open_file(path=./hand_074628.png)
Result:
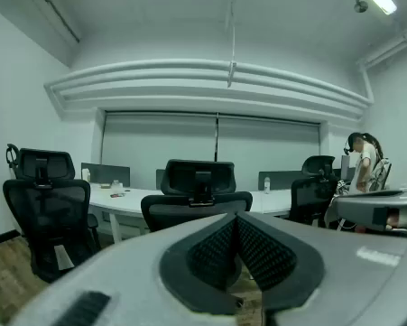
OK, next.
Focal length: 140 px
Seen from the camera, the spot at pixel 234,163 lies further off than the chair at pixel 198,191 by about one hundred twenty-nine centimetres.
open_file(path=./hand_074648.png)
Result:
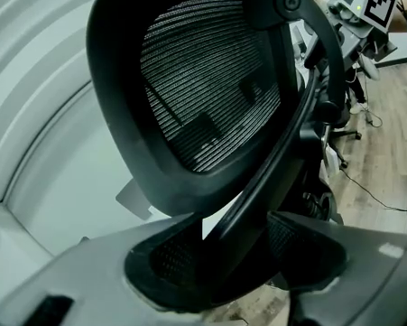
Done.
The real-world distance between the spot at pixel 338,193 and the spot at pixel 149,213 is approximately one hundred thirty-three centimetres.
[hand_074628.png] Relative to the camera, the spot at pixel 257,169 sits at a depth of one hundred seventy-eight centimetres.
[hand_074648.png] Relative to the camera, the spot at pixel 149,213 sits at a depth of eighty-three centimetres.
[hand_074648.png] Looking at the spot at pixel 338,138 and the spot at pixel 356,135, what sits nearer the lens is the spot at pixel 356,135.
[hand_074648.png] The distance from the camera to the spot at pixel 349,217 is fifty-seven centimetres.
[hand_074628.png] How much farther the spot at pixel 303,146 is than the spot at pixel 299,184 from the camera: eighty-six centimetres.
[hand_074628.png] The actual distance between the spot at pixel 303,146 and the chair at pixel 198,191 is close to one hundred ninety-nine centimetres.
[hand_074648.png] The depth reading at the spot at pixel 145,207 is eighty-two centimetres.
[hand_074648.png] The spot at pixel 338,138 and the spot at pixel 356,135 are eighteen centimetres apart.
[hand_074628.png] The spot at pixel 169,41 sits one hundred fifty-seven centimetres from the camera.
